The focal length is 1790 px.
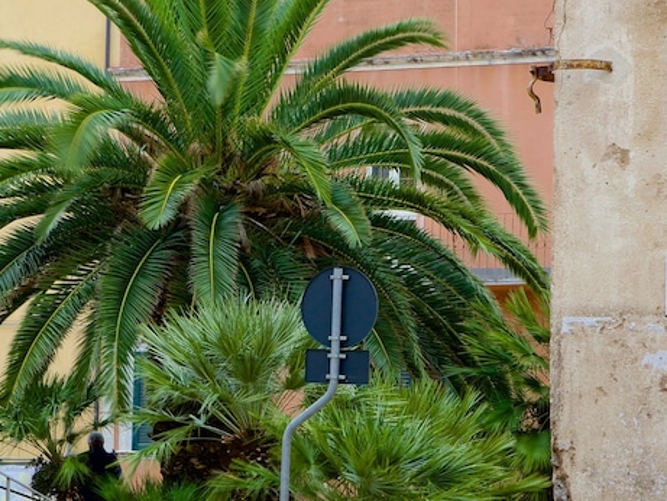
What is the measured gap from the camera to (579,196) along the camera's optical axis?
8895 millimetres

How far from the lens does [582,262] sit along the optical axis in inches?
348

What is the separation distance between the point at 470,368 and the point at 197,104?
338cm

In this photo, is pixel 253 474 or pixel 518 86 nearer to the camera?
pixel 253 474

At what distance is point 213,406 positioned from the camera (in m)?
11.5

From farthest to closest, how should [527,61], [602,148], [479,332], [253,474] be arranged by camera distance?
[527,61] > [479,332] > [253,474] > [602,148]

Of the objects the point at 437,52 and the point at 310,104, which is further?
the point at 437,52

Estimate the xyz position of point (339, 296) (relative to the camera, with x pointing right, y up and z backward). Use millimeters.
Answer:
(29, -235, -9223)

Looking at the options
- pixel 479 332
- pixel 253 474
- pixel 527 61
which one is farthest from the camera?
pixel 527 61

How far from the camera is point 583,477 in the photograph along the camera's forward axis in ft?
28.8

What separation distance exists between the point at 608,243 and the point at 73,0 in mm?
19967

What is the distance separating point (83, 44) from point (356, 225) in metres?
13.4

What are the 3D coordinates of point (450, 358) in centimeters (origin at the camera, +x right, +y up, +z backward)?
(107, -98, -1633)

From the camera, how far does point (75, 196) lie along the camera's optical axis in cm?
1597

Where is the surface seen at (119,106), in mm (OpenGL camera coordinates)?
(-1874, 1260, -15580)

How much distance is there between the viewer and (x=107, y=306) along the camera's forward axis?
15.2m

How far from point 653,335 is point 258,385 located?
359 cm

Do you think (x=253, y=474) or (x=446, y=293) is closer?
(x=253, y=474)

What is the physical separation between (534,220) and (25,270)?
4916mm

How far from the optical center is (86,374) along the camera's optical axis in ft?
51.1

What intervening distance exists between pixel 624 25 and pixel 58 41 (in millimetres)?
19778

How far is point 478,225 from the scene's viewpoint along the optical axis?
16.8 m

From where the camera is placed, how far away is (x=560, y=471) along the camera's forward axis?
8.82 metres
